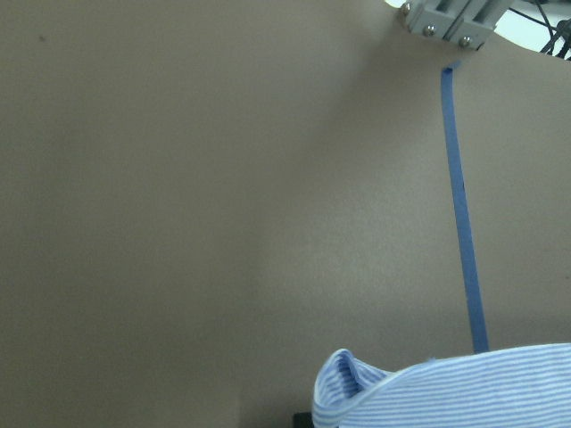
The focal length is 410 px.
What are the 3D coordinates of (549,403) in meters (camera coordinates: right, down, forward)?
(0.116, 0.082, 0.181)

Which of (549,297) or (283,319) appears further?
(549,297)

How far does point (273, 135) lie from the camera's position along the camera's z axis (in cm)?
26.1

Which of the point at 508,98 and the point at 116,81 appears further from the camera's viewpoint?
the point at 508,98

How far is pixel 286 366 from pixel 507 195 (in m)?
0.195

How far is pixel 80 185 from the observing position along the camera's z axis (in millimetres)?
218

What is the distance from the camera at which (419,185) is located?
0.272 metres

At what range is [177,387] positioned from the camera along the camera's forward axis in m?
0.188

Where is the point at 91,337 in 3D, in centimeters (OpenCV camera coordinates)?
(-8.8, 5.5, 18.9)

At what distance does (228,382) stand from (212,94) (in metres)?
0.171

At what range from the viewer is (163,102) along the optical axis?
0.828 ft

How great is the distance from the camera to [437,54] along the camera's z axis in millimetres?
332

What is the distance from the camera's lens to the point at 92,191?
8.59 inches

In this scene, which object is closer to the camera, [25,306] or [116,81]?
[25,306]

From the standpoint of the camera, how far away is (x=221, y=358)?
198 millimetres

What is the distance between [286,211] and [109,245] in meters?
0.096

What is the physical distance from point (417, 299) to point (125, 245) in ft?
0.530

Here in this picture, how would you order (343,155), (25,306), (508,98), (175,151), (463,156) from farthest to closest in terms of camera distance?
(508,98)
(463,156)
(343,155)
(175,151)
(25,306)

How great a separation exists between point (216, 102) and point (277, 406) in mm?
178

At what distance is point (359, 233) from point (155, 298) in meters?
0.119

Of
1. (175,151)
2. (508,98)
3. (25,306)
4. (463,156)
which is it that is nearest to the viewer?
(25,306)

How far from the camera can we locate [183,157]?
9.43 inches

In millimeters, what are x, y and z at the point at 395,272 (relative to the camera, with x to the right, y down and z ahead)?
(63, 32, 240)
